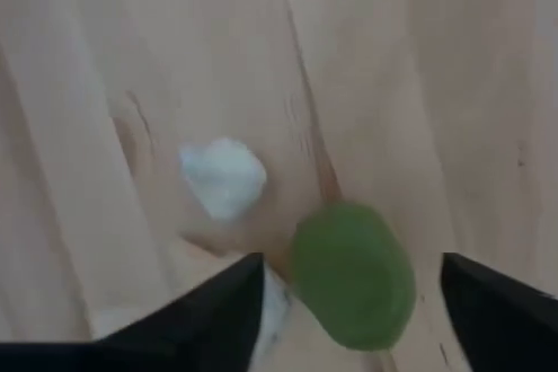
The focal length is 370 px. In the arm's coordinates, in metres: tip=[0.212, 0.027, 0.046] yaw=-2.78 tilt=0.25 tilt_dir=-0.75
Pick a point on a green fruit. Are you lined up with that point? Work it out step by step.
Green fruit: pixel (354, 276)
Where the gripper would land: (359, 248)
Error right in the picture ≈ -0.002 m
Error up in the picture ≈ -0.010 m
Picture right, in the arm's axes = (cos(yaw), sin(yaw)) = (cos(-2.78), sin(-2.78)) = (-0.935, -0.354)
Picture up, in the arm's axes = (-sin(yaw), cos(yaw)) = (0.354, -0.935)
Move = error right · picture right + error up · picture up = -0.002 · (-0.935, -0.354) + (-0.010) · (0.354, -0.935) = (-0.002, 0.010) m
Target = tip + move = (0.212, 0.027) + (-0.002, 0.010) = (0.210, 0.037) m
Length of the move = √((-0.002)² + 0.010²) = 0.010 m
Lined up (within 0.02 m)? 0.010 < 0.02, so yes
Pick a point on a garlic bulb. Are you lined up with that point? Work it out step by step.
Garlic bulb: pixel (223, 175)
Where the gripper would land: (359, 248)
Error right in the picture ≈ -0.054 m
Error up in the picture ≈ 0.025 m
Picture right, in the arm's axes = (cos(yaw), sin(yaw)) = (cos(-2.78), sin(-2.78)) = (-0.935, -0.354)
Picture up, in the arm's axes = (-sin(yaw), cos(yaw)) = (0.354, -0.935)
Move = error right · picture right + error up · picture up = -0.054 · (-0.935, -0.354) + 0.025 · (0.354, -0.935) = (0.059, -0.004) m
Target = tip + move = (0.212, 0.027) + (0.059, -0.004) = (0.271, 0.023) m
Length of the move = √(0.059² + (-0.004)²) = 0.059 m
Lined up (within 0.02 m)? 0.059 ≥ 0.02, so no
